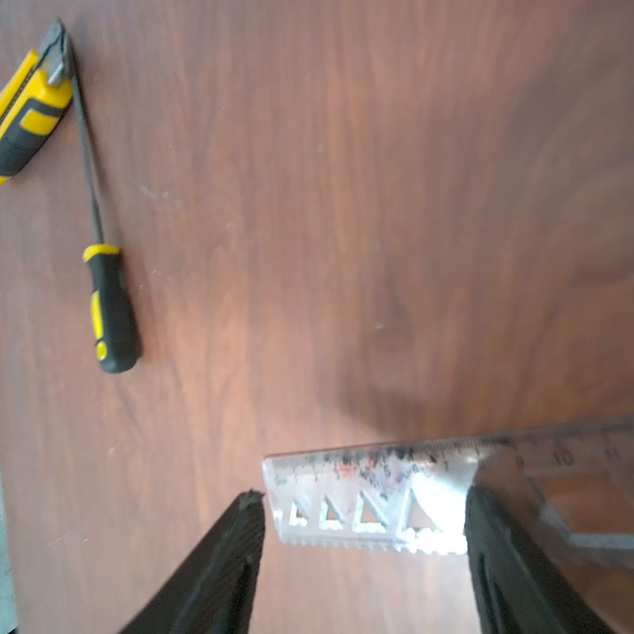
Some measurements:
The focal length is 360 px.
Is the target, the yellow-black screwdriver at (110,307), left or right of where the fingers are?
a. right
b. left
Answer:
b
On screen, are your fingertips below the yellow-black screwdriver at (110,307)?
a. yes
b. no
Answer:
a
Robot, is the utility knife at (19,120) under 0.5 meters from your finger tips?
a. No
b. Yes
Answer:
b
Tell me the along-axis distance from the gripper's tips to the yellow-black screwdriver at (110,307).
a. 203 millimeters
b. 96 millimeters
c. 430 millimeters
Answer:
b
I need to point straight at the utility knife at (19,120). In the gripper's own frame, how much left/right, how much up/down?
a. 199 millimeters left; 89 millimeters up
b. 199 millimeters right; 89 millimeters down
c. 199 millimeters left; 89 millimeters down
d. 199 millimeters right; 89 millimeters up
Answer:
a
